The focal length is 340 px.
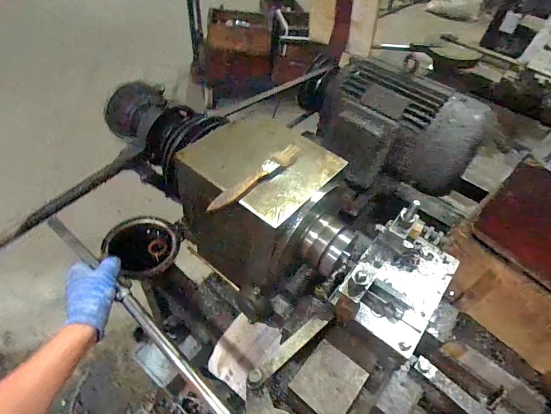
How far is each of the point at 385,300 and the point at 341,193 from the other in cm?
29.0

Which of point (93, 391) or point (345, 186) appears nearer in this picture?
point (345, 186)

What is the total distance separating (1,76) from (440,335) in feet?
2.004

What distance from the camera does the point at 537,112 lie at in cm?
103.6

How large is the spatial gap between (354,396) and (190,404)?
86.1cm

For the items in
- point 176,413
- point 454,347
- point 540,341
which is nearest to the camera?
point 454,347

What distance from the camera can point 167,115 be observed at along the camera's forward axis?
0.562 metres

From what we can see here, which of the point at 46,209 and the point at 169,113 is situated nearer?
the point at 46,209

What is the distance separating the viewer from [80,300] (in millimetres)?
444

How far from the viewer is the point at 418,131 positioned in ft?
2.047

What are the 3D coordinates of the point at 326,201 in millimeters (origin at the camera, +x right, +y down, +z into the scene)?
(102, -12, 684)

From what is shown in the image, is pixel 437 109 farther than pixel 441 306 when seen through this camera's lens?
Yes

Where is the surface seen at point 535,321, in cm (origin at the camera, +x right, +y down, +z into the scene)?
(41.5, 18.4, 54.8)

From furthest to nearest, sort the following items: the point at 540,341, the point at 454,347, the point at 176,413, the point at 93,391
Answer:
the point at 93,391
the point at 176,413
the point at 540,341
the point at 454,347

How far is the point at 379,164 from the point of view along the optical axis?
25.98 inches

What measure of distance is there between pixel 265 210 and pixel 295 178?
0.064 metres

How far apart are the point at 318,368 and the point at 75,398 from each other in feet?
3.607

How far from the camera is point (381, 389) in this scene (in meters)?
0.419

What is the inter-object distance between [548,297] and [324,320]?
36.0 centimetres

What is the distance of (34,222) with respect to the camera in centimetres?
49.1

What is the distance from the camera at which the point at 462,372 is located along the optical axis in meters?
0.484

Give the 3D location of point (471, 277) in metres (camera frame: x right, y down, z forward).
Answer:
(0.343, 0.122, 0.598)

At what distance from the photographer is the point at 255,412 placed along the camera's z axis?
0.374 metres
